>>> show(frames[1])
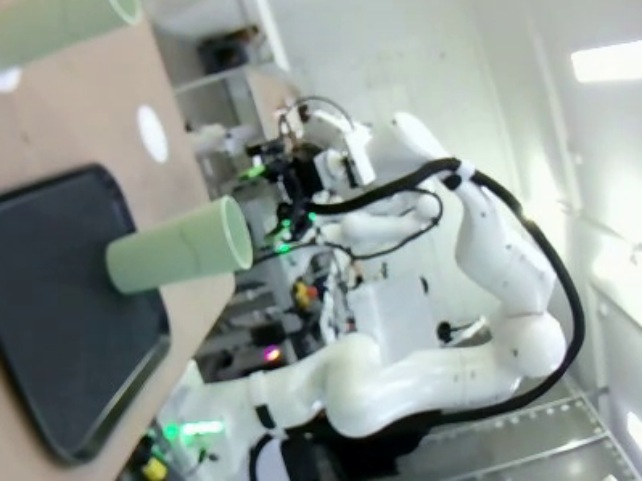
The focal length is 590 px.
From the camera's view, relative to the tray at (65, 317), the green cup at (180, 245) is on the right.
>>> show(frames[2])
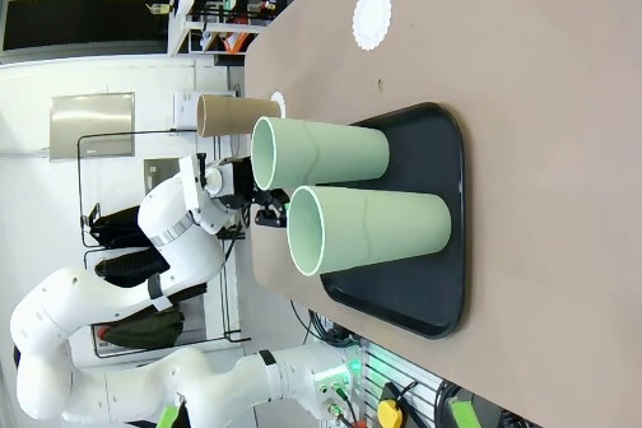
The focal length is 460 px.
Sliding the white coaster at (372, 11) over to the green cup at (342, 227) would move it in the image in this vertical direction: down.
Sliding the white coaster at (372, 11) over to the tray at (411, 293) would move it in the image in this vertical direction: down.
